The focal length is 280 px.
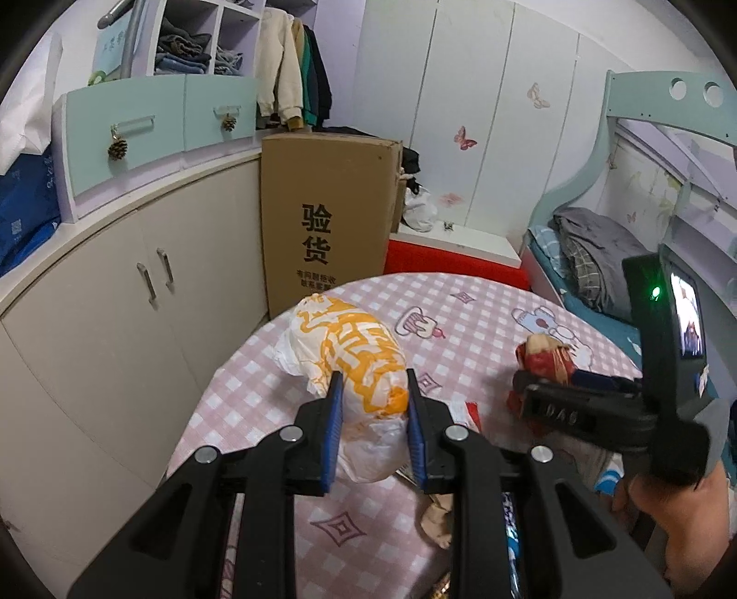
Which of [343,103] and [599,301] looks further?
[343,103]

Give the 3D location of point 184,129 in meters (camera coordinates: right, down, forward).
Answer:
(-0.519, -0.498, 0.547)

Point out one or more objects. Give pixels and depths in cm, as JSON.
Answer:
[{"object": "tall brown cardboard box", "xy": [325, 217], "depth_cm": 91.1}, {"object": "white plastic bag", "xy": [355, 364], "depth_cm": 11.7}, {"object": "crumpled brown paper", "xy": [435, 516], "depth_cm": 13.8}]

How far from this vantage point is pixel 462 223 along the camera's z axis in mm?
1540

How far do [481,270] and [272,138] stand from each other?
105.5 centimetres

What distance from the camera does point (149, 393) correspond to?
554 millimetres

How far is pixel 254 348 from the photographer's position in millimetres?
254

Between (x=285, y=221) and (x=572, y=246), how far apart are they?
4.144 ft

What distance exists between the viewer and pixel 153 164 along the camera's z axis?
0.501 metres

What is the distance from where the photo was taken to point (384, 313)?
32.0 centimetres

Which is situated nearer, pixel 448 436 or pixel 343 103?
pixel 448 436

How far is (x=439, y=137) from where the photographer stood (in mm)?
1271

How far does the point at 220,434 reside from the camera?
0.179 m

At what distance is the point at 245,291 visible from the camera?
3.307ft

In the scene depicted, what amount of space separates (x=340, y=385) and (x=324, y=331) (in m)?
0.040

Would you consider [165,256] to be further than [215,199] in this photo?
No

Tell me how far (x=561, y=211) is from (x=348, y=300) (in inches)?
61.04

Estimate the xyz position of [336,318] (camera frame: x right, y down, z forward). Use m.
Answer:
(-0.018, 0.005, 0.152)
